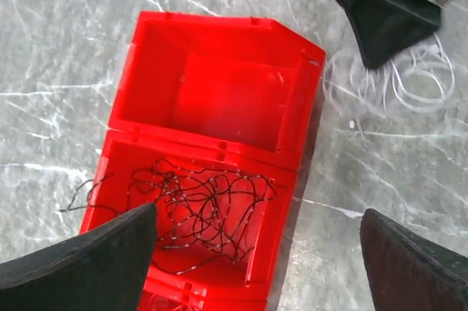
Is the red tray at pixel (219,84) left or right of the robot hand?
Left.
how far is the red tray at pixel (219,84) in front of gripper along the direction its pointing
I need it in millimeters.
247 millimeters.
